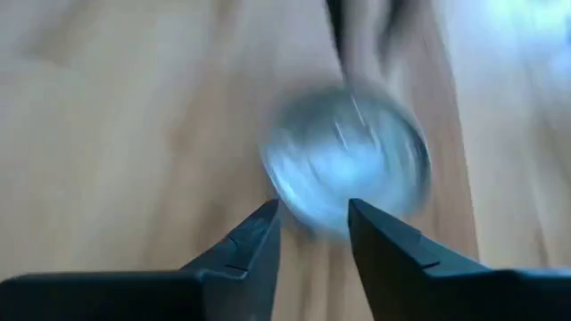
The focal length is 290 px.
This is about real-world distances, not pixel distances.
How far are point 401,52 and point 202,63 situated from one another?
0.489 feet

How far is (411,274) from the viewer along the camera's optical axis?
0.062 metres

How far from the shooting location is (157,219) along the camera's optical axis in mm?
151

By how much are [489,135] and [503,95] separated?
4.3 cm

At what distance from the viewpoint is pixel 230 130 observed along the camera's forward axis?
0.584ft

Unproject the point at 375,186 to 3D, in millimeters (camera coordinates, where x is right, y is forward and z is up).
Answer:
(45, 155, -14)

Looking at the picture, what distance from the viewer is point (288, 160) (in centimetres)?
16.3

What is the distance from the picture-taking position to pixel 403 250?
0.067 meters

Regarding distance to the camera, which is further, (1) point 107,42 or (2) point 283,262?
(1) point 107,42

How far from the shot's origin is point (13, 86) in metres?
0.172

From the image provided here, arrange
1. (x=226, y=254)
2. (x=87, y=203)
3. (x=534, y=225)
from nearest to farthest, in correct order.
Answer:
1. (x=226, y=254)
2. (x=87, y=203)
3. (x=534, y=225)

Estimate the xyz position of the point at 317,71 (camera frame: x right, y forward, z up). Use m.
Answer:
(0.018, 0.205, 0.063)

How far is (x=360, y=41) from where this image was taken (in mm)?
223

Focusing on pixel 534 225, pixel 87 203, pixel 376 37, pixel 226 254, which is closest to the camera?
pixel 226 254

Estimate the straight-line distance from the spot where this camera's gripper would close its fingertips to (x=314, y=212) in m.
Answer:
0.045

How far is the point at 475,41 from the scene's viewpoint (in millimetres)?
239

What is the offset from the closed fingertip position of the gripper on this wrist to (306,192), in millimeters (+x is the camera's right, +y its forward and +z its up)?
(-2, 46, 2)

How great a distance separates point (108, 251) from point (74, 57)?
130 millimetres

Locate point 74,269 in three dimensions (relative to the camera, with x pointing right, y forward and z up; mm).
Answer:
(-104, 138, -52)

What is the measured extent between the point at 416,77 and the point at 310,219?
138mm

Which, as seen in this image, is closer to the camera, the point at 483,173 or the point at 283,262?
the point at 283,262

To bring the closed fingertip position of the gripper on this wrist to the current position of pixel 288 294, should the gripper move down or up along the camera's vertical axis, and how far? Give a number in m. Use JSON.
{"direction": "down", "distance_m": 0.048}

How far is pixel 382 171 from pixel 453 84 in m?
0.111

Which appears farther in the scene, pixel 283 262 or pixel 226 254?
pixel 283 262

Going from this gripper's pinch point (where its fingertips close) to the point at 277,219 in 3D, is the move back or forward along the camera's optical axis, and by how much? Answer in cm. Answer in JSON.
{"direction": "back", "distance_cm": 2.1}

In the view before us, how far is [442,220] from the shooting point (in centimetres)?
17.0

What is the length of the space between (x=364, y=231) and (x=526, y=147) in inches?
7.25
